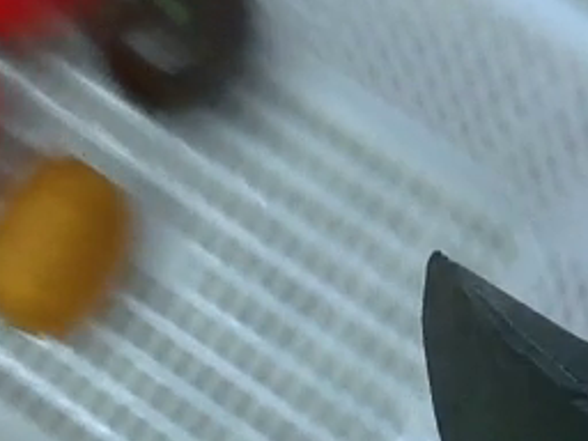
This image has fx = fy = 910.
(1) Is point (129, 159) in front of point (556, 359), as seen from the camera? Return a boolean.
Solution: false
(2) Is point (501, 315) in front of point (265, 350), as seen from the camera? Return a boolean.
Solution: true
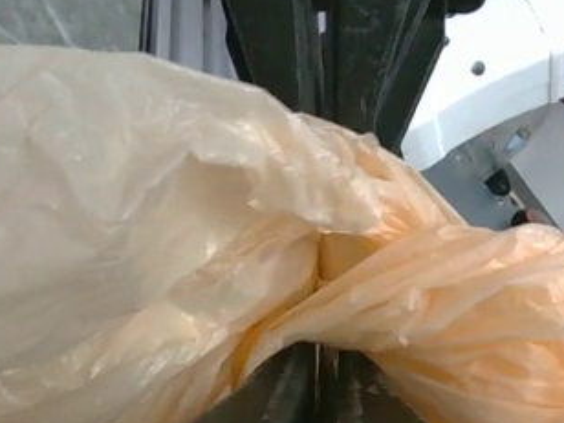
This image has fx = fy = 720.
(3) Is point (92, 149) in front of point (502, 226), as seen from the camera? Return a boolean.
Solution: true
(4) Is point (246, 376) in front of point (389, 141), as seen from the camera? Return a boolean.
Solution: true
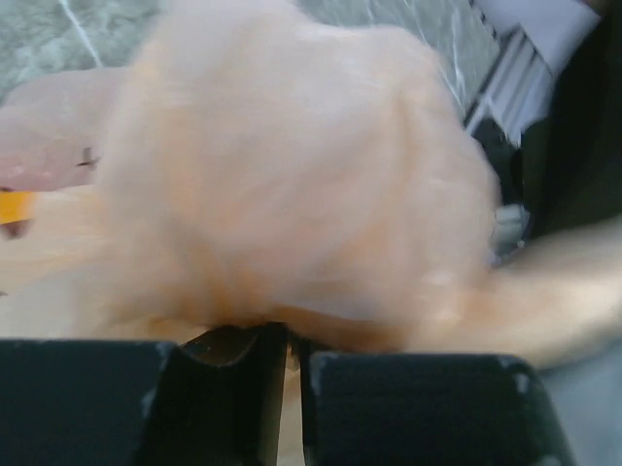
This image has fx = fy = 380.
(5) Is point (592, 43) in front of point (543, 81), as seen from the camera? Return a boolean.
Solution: true
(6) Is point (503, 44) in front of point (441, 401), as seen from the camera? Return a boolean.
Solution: false
